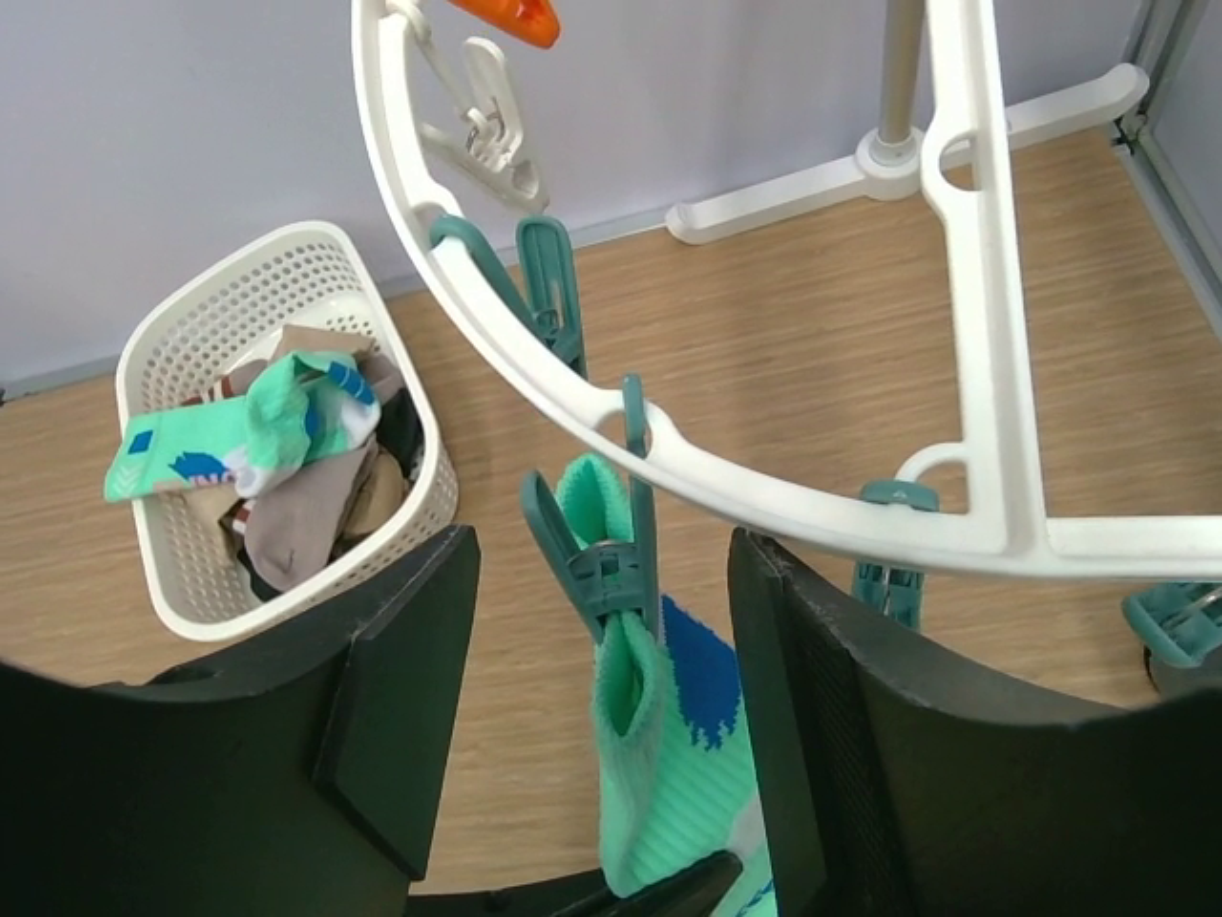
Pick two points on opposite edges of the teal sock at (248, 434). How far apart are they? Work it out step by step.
Physical span ~ 22.0 cm
Edge pixels: (105, 491), (370, 386)
Span in pixels = sqrt((370 - 105)**2 + (491 - 386)**2) = 285 px
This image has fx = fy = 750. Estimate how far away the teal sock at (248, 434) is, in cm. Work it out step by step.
Distance = focal length * physical span / span in pixels = 750 * 22.0 / 285 = 57.9 cm
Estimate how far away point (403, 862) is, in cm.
10.0
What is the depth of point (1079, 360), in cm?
50.1
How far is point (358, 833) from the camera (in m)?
0.084
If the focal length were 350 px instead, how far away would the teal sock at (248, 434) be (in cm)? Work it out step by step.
Distance = focal length * physical span / span in pixels = 350 * 22.0 / 285 = 27.0 cm
